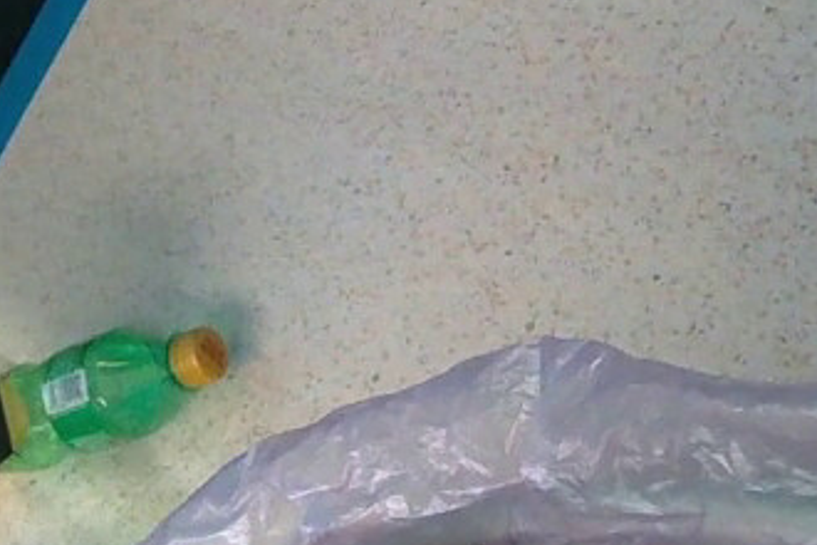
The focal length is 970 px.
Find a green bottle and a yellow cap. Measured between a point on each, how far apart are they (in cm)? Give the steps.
Green bottle: pixel (105, 392), depth ≈ 49.2 cm
Yellow cap: pixel (199, 355), depth ≈ 50.4 cm
Offset across the image ≈ 4.9 cm
Depth offset = 50.4 - 49.2 = 1.2 cm
Straight-line distance = sqrt(offset across the image^2 + depth offset^2) = sqrt(4.9^2 + 1.2^2) = 5.0 cm
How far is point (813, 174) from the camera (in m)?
0.411
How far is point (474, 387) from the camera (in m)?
0.139
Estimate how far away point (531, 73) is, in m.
0.507
